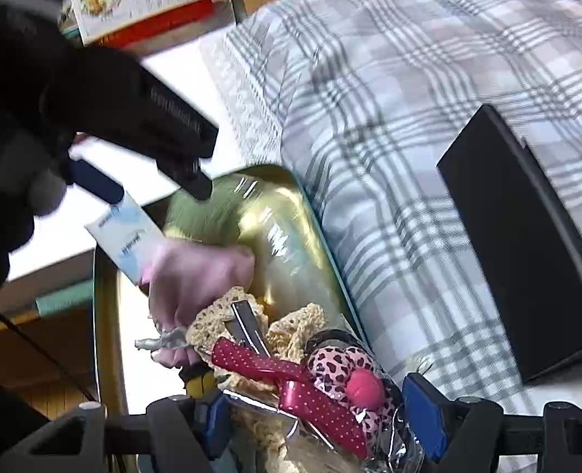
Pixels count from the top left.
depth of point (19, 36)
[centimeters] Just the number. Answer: 11.0
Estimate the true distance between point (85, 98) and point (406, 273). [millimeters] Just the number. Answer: 204
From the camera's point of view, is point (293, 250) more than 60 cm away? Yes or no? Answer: No
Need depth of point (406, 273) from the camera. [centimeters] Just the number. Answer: 25.1
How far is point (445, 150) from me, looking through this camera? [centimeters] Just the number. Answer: 28.9
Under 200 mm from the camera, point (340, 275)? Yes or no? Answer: No
